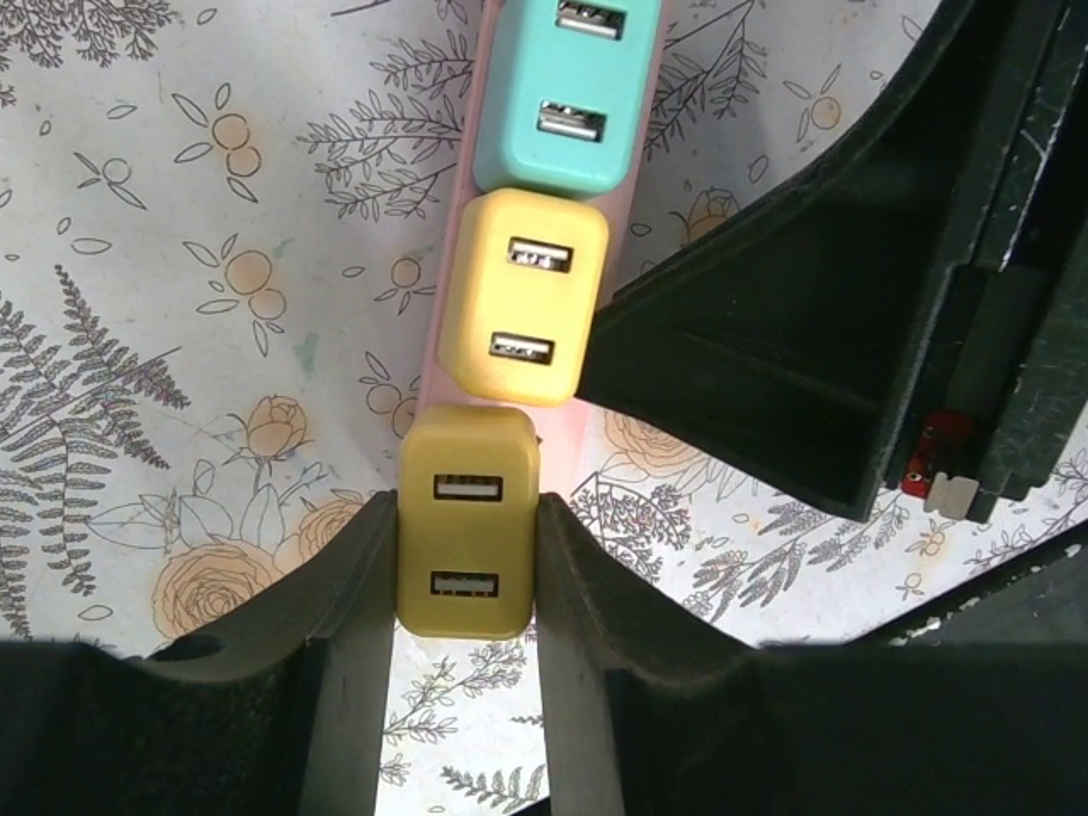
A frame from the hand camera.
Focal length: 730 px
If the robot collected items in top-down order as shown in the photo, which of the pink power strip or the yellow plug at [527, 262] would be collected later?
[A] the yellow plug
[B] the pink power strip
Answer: B
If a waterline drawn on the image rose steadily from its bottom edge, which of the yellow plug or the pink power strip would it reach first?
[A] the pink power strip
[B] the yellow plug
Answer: A
